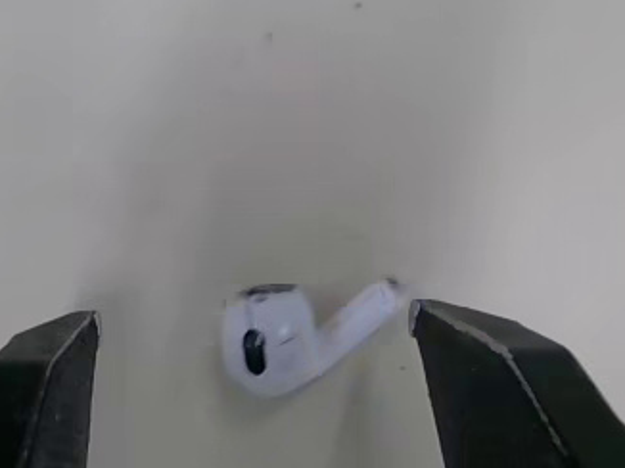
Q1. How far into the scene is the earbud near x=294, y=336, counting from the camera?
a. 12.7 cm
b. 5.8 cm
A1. a

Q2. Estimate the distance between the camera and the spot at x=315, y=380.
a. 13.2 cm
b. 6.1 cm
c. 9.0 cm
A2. a

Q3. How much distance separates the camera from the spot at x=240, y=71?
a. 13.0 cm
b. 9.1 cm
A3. a

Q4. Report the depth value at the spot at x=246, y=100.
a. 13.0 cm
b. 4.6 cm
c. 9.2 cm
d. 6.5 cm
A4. a

